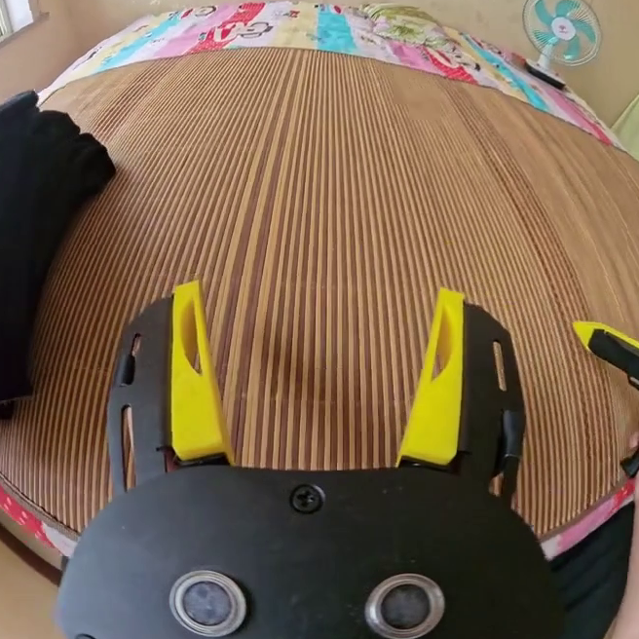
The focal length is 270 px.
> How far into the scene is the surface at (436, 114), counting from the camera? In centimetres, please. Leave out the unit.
37.6
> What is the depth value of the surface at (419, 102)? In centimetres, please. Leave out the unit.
38.7
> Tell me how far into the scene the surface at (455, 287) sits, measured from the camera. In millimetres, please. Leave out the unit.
243
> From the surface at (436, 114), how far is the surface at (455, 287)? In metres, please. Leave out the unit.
0.367
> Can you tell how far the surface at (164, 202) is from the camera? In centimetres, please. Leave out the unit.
24.8
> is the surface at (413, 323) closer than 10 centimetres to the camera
No
